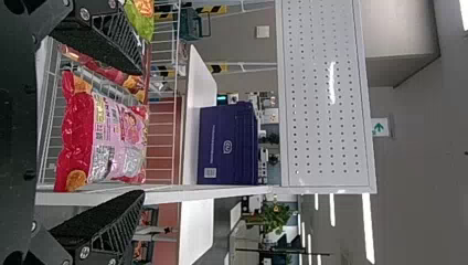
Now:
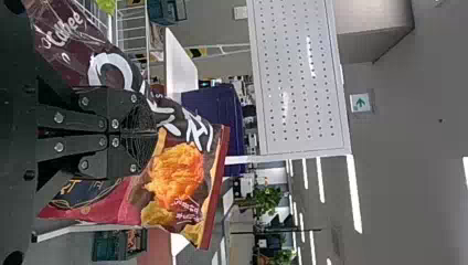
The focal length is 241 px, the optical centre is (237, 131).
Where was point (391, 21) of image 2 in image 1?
[416, 48]
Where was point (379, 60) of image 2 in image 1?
[400, 85]
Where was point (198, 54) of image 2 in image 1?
[218, 70]
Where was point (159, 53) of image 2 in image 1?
[181, 67]
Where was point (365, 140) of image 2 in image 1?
[382, 166]
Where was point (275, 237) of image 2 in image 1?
[281, 258]
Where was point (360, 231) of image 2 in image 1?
[372, 261]
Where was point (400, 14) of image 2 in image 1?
[425, 42]
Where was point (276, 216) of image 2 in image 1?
[283, 236]
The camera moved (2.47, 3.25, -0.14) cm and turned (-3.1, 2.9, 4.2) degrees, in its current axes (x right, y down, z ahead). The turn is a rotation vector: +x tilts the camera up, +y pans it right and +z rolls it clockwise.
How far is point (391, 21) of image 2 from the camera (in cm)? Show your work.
In image 1: (416, 48)
Lens distortion: small
Corrected for the turn = (416, 48) rotated by (3.1, -2.9, -4.2) degrees = (394, 24)
Disparity in x = 394 - 391 = 3 px, too small to triangulate
Depth ≈ 215.3 cm
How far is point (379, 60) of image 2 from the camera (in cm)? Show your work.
In image 1: (400, 85)
Lens distortion: small
Corrected for the turn = (400, 85) rotated by (3.1, -2.9, -4.2) degrees = (381, 62)
Disparity in x = 381 - 379 = 2 px, too small to triangulate
Depth ≈ 280.2 cm
